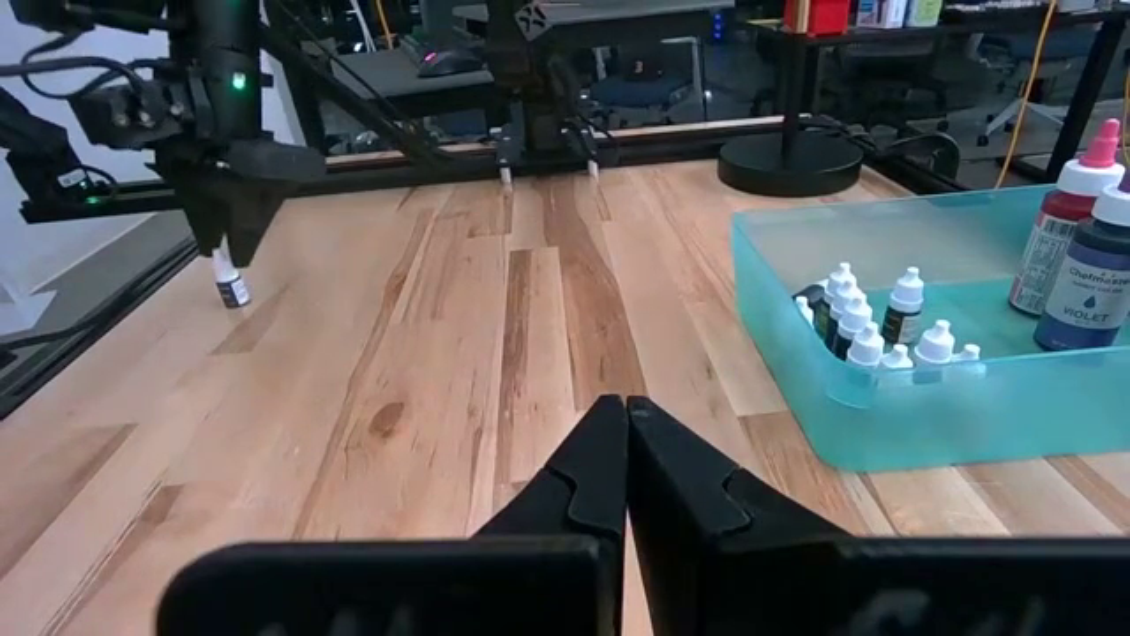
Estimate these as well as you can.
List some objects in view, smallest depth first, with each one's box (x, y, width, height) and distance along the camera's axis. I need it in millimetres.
1. teal plastic bin: [731, 187, 399, 285], 253 mm
2. red paint bottle: [1008, 118, 117, 198], 328 mm
3. black round base: [717, 131, 146, 67], 601 mm
4. office chair: [976, 26, 119, 121], 2775 mm
5. office chair: [588, 39, 111, 90], 3236 mm
6. office chair: [833, 39, 115, 93], 3238 mm

